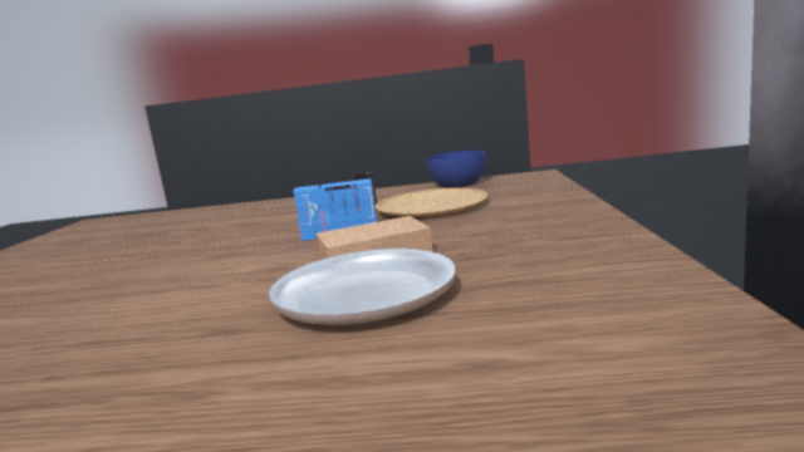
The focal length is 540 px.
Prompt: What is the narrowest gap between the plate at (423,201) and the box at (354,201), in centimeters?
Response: ~3.3 centimeters.

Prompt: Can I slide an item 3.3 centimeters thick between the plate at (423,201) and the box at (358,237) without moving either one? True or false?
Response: True.

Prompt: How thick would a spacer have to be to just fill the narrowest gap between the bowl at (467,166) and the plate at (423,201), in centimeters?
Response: ~4.5 centimeters.

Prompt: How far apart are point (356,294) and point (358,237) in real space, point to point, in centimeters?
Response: ~8.9 centimeters.

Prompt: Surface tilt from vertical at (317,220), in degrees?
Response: ~0°.

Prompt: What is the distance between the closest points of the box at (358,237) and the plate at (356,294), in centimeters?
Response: ~0.5 centimeters.

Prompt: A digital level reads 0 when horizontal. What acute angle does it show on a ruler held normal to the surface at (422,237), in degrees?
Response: ~0°.

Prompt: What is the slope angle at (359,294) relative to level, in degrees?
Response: ~0°.

